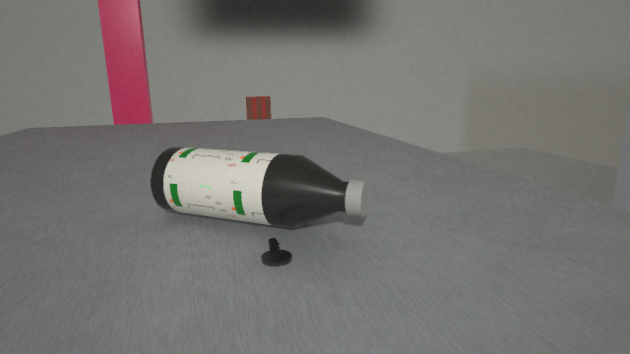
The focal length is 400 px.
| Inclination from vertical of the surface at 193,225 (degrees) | 90 deg |
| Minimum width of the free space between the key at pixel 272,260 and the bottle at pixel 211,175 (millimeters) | 15 mm |
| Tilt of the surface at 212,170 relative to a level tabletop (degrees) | 53 deg |
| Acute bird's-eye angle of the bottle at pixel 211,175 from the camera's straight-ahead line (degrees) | 68 deg |
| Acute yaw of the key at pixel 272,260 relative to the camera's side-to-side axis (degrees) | 71 deg |
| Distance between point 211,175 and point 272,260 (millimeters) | 106 mm |
